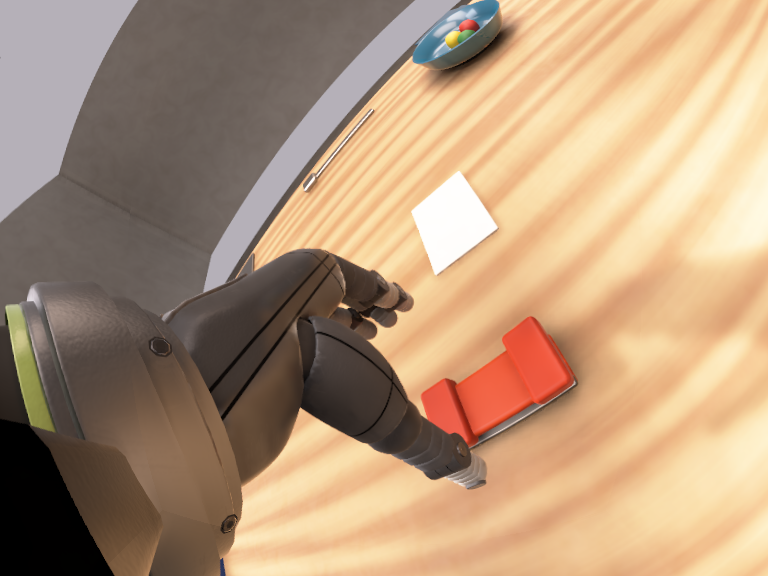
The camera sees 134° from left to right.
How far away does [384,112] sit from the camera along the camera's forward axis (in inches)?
21.69

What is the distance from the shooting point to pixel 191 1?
3.240 meters

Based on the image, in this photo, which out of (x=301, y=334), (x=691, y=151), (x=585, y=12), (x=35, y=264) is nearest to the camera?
(x=301, y=334)

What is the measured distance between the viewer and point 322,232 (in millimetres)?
512

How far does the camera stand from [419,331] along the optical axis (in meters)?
0.280

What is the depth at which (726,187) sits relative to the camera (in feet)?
0.402

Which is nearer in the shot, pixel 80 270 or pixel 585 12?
pixel 585 12

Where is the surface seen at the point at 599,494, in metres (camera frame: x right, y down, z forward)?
(0.119, 0.114, 0.128)

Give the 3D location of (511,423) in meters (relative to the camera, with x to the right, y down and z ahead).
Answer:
(0.078, 0.083, 0.179)

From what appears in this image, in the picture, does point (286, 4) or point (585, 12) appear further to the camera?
point (286, 4)

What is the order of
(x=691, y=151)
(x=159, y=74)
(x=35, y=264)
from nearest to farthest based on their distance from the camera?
(x=691, y=151) → (x=35, y=264) → (x=159, y=74)

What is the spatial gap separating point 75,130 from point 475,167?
731.0cm

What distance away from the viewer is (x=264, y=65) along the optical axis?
174.92 inches

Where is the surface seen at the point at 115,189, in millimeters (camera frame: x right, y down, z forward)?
(-5250, -1926, 4707)

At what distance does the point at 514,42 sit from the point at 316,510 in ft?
2.078

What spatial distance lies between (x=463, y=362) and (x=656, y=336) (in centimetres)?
13.8

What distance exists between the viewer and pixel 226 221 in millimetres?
6015

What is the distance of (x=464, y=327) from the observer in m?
0.248

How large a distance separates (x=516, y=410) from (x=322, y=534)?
23.3cm

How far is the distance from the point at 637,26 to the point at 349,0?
6.104 m

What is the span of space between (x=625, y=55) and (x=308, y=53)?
5.960m

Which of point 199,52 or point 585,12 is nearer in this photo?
point 585,12

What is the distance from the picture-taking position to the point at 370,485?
0.245m
